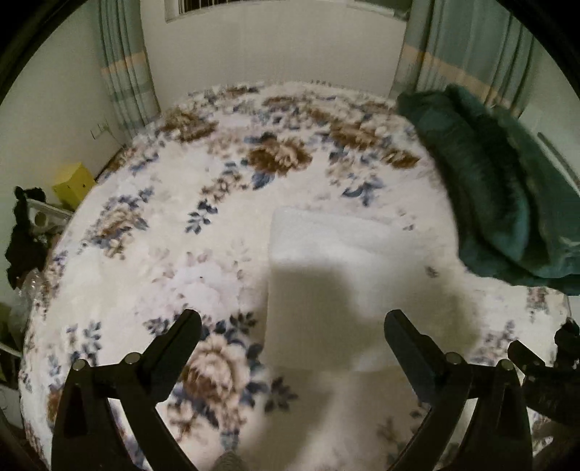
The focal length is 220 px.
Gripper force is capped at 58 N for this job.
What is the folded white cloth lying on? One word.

Bed

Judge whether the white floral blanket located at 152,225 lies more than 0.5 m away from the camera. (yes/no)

No.

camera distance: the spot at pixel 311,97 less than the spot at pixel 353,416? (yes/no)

No.

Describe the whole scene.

A folded white cloth lies in the middle of a bed covered with a white floral blanket. A dark green bundle of fabric sits at the right, and a small yellow object is off to the left. Dark gripper parts show along the bottom edge, and curtains hang at the back.

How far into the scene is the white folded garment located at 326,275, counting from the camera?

0.359 m.

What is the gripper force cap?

58 N

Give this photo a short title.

Folded white cloth on floral bedding

